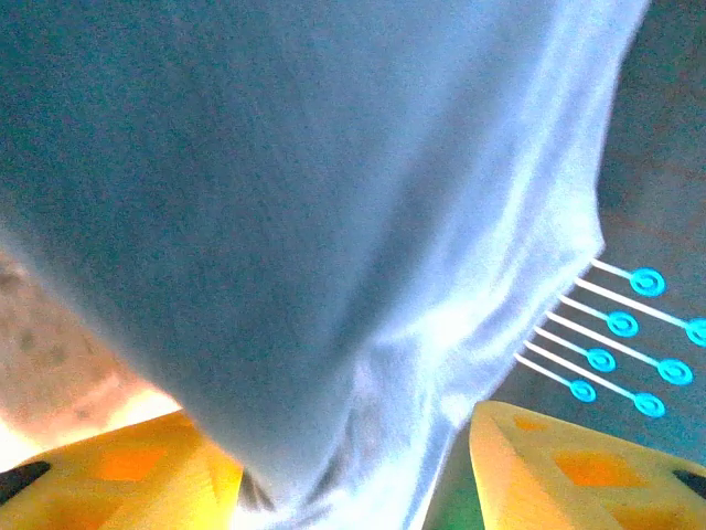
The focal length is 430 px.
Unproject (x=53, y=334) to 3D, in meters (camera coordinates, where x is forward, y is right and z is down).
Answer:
(0.072, -0.050, 0.012)

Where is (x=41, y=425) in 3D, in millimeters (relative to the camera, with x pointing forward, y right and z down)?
(77, -56, 29)

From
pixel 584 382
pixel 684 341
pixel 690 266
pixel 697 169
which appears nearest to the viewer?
pixel 697 169

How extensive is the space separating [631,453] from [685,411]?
0.951 feet

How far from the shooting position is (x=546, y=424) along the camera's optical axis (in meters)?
0.078

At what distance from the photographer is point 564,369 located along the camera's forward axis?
33.0 cm

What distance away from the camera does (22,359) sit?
0.069 meters

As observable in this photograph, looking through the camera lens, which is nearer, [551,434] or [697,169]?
[551,434]

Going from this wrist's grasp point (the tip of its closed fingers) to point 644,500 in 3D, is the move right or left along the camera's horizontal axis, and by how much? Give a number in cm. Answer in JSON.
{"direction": "right", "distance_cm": 3.7}

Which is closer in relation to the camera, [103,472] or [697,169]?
[103,472]

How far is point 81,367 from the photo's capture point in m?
0.078

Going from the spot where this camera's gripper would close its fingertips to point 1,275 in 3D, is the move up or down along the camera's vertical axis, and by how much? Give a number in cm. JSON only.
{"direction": "up", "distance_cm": 3.3}

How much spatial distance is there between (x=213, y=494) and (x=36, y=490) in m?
0.027

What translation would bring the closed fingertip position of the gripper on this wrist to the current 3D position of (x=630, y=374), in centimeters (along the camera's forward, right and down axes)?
(20.4, 19.3, 4.3)

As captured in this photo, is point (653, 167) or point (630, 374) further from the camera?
point (630, 374)

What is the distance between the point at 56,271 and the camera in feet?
0.212

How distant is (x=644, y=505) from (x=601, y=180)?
0.764ft

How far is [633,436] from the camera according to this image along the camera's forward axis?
1.049 ft

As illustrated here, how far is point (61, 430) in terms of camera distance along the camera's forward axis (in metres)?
0.080

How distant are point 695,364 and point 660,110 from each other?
16.1cm

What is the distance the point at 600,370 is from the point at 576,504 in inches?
11.78

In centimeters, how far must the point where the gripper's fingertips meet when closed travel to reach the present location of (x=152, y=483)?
4.5

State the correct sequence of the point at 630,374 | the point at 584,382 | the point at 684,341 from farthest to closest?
the point at 584,382 > the point at 630,374 > the point at 684,341

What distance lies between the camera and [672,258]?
0.246 meters

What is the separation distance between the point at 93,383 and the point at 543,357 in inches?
12.93

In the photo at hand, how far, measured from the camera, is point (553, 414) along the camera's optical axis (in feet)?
1.179

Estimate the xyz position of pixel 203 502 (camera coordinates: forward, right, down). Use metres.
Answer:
(0.070, -0.024, 0.039)
